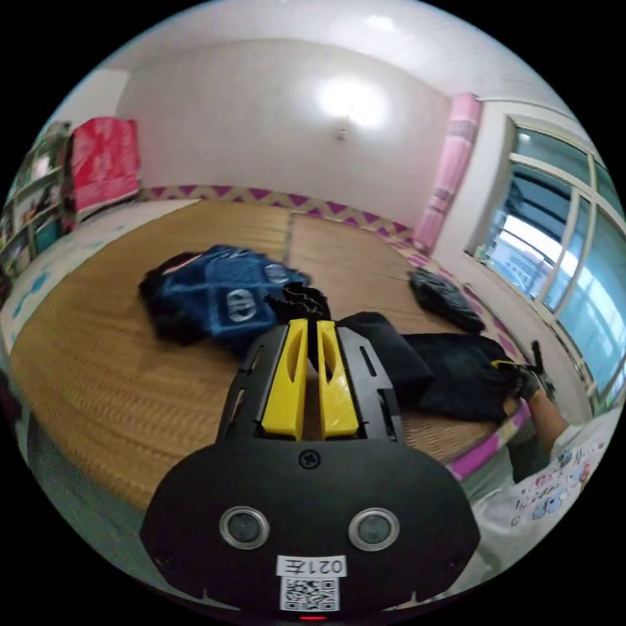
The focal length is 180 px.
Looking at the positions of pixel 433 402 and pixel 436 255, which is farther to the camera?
pixel 436 255

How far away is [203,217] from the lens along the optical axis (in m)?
0.936

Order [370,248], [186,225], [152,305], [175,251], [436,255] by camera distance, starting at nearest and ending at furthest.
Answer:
[152,305] → [175,251] → [186,225] → [370,248] → [436,255]

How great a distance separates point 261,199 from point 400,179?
1.437 metres

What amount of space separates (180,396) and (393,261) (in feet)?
3.789

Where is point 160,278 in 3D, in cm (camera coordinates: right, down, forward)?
(-31.9, -8.1, 28.8)

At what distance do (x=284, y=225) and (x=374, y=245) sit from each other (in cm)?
65.1

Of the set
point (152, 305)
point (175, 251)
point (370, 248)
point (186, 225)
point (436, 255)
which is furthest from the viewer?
point (436, 255)

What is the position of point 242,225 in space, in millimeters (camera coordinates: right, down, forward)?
(-421, -520, 915)

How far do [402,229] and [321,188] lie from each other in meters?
1.048

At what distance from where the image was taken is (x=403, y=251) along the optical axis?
152.2 centimetres

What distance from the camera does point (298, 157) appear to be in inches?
51.81

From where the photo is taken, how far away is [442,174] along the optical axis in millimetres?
1270

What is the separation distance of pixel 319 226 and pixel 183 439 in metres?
1.418

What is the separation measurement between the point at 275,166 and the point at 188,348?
72.13 inches

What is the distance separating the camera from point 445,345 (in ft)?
1.534

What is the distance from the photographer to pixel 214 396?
0.736ft

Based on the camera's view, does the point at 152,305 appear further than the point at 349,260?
No

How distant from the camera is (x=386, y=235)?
1929 mm

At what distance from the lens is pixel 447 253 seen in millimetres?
1510

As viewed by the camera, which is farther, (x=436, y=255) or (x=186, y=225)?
(x=436, y=255)

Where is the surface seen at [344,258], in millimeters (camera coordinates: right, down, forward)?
(127, -278, 828)

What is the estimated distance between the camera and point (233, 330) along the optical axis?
0.273 metres
